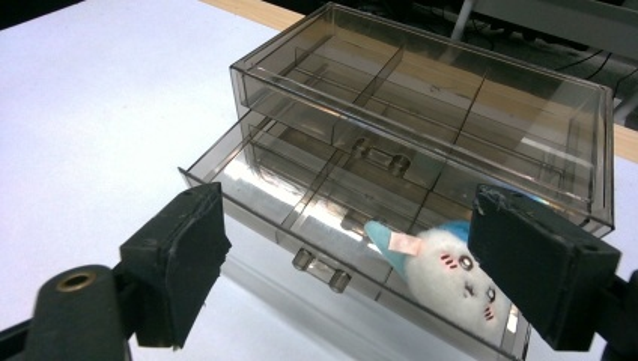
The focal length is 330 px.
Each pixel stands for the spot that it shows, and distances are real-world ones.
**Question:** distance from pixel (575, 251) to pixel (230, 312)?
**Answer:** 0.206 meters.

**Question:** Quick one: pixel (230, 312) or pixel (155, 221), which is farther out from the camera?
**Answer:** Pixel (230, 312).

**Question:** How far away from the viewer does pixel (378, 176) sit?
**Answer:** 0.228 meters.

**Question:** Range to pixel (193, 182)?
**Answer:** 0.217 meters.

**Question:** Of the two, pixel (575, 251) and pixel (241, 285), which is closest to the camera?
**Answer:** Pixel (575, 251).

**Question:** Distance of pixel (518, 242) from the lens?
**Answer:** 0.077 meters.

